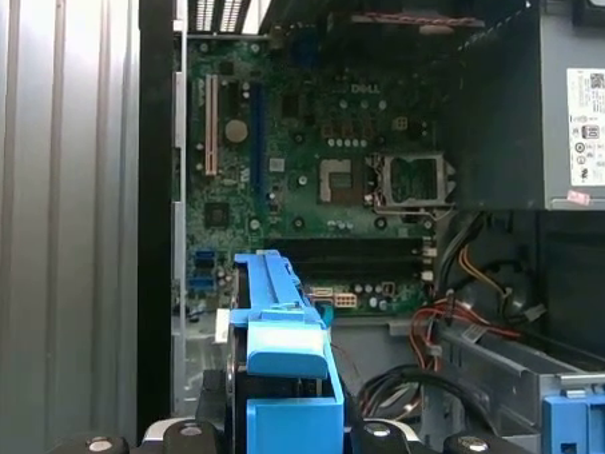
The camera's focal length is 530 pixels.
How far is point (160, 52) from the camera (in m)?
0.303
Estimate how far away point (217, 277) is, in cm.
45.0
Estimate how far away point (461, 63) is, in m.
0.449
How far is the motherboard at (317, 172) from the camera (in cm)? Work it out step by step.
Physical span: about 21.7 cm
Edges: (317, 58), (317, 303)
Span in the image = 303 - 58 = 245 px
Depth = focal length * physical span / span in the image = 530 * 21.7 / 245 = 46.9 cm
